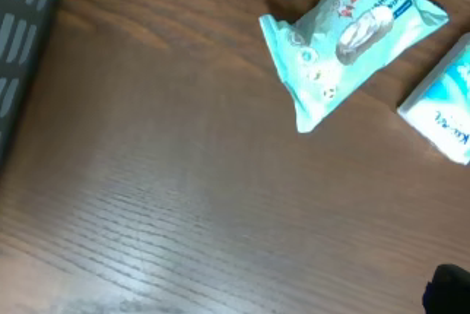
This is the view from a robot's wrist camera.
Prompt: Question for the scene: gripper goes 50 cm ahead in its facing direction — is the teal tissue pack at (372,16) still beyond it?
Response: No.

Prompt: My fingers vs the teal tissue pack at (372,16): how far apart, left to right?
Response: Right by 11.3 cm.

